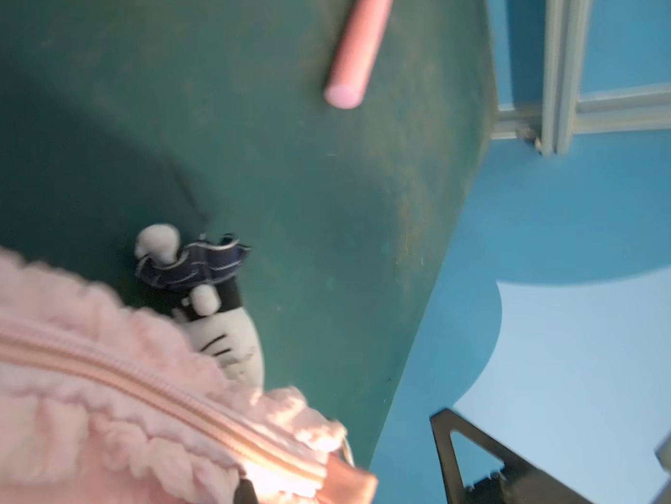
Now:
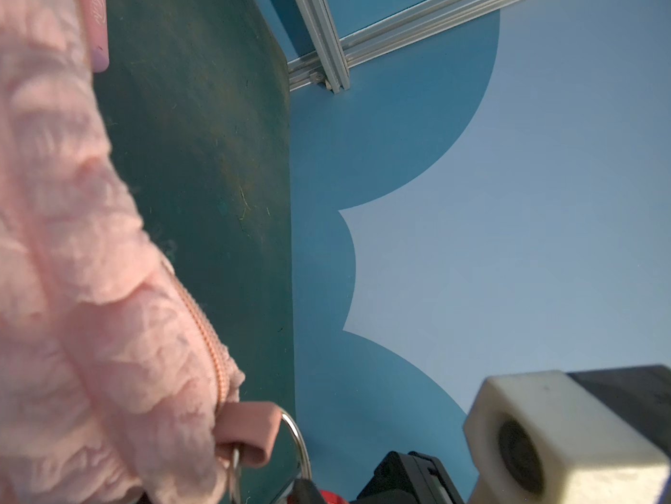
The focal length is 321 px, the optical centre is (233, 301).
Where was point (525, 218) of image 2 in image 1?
out of view
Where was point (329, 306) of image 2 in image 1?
[447, 377]
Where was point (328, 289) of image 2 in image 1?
[453, 359]
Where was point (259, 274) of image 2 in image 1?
[391, 320]
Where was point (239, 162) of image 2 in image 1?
[416, 206]
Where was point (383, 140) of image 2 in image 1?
[589, 226]
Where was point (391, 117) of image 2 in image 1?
[611, 203]
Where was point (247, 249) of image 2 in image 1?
[391, 293]
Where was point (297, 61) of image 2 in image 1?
[511, 110]
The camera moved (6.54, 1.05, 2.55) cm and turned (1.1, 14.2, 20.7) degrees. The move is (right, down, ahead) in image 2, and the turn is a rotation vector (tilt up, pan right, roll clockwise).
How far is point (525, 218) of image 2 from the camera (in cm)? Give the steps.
In image 1: out of view, so can't triangulate
Depth by eye ≈ 46.0 cm
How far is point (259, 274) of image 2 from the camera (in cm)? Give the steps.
In image 1: (391, 320)
Lens distortion: small
With the camera's turn undone = (391, 320) rotated by (-1.1, -14.2, -20.7) degrees = (301, 285)
Disparity in x = 301 − 259 = 42 px
Pixels from centre = 301 − 233 = 68 px
Depth = (focal length × move right − pixels from centre × move ahead) ÷ disparity = (321 × 6.54 − 68 × 2.55) ÷ 42 = (2099.34 − 173.4) ÷ 42 = 1925.94 ÷ 42 = 45.9 cm
